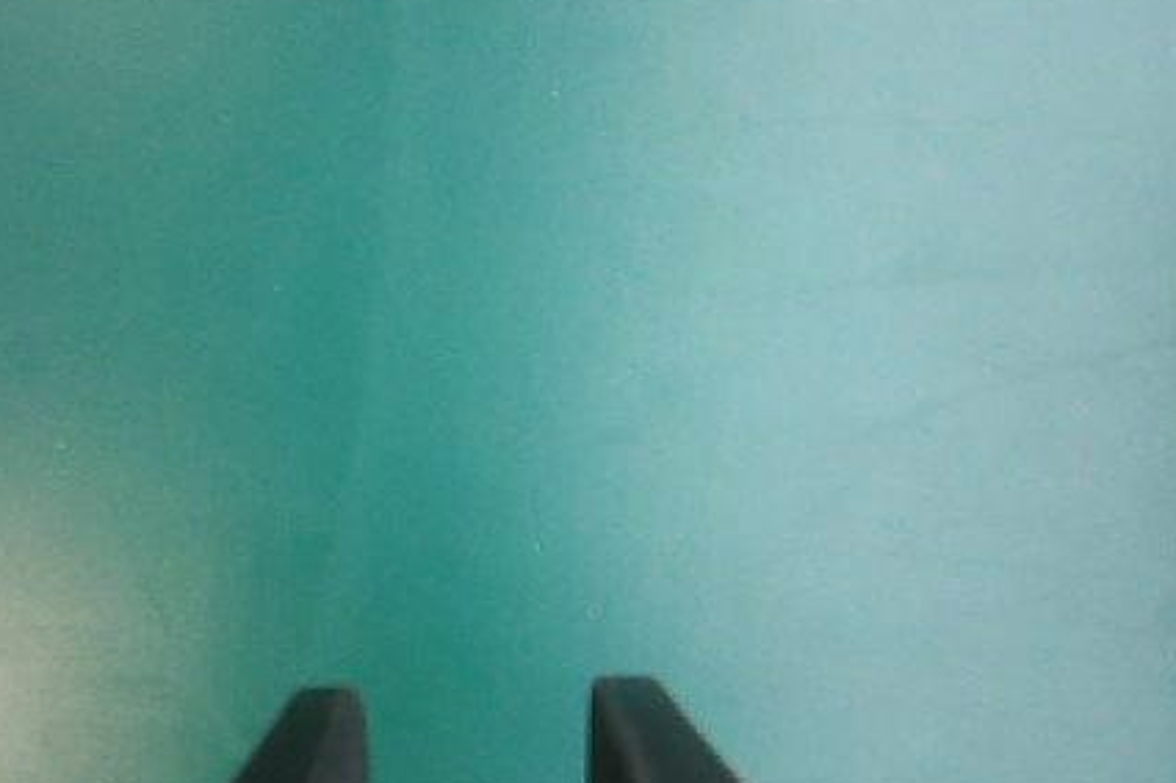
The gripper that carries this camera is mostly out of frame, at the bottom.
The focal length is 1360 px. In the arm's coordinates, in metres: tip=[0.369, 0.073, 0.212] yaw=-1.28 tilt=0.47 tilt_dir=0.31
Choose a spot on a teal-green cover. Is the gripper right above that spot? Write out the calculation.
Teal-green cover: at (695, 242)
Going straight down, the gripper lands at: (483, 668)
Error right in the picture ≈ 0.043 m
Error up in the picture ≈ 0.080 m
Picture right, in the arm's axes = (cos(yaw), sin(yaw)) = (cos(-1.28), sin(-1.28)) = (0.287, -0.958)
Picture up, in the arm's axes = (-sin(yaw), cos(yaw)) = (0.958, 0.287)
Move = error right × picture right + error up × picture up = 0.043 × (0.287, -0.958) + 0.080 × (0.958, 0.287) = (0.089, -0.018) m
Target = tip + move = (0.369, 0.073) + (0.089, -0.018) = (0.458, 0.055) m
Distance to move = √(0.089² + (-0.018)²) = 0.091 m
Lined up (within 0.02 m)? 0.091 ≥ 0.02, so no
